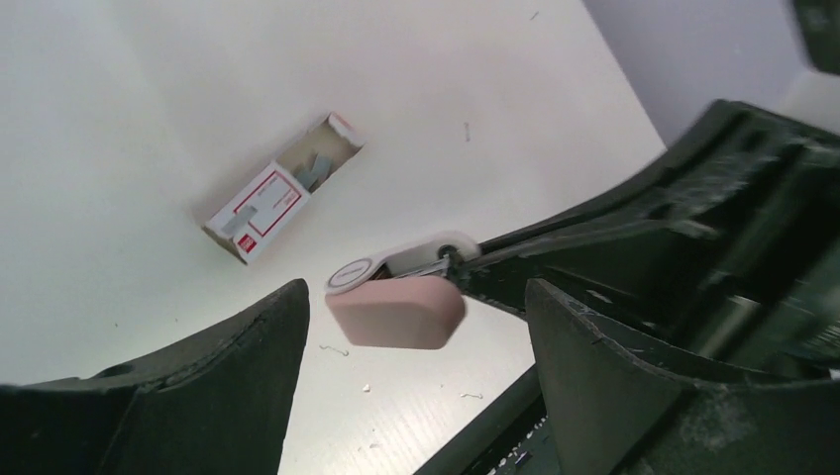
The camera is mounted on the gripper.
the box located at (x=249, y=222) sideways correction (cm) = 11.4 to the left
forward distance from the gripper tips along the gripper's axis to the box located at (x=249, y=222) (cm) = 11.0
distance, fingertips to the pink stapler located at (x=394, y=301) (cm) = 1.2
